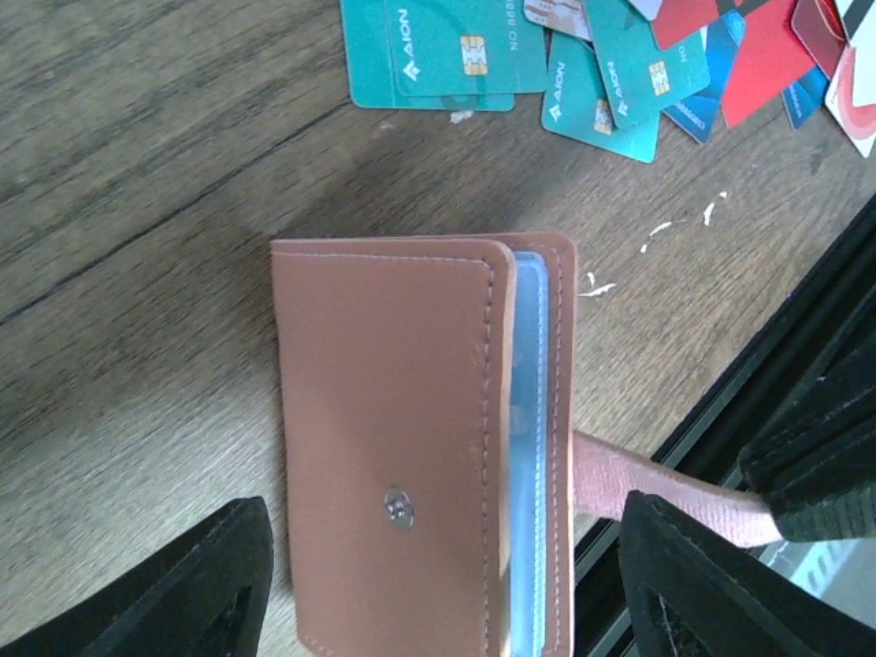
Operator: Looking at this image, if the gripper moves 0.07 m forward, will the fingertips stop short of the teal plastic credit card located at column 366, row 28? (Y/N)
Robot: Y
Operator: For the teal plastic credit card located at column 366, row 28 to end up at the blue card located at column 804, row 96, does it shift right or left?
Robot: right
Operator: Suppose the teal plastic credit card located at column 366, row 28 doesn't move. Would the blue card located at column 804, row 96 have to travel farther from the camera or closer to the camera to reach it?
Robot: closer
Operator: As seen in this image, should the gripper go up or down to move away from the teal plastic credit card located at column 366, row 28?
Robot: down
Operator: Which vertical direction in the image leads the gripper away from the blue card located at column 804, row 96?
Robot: down
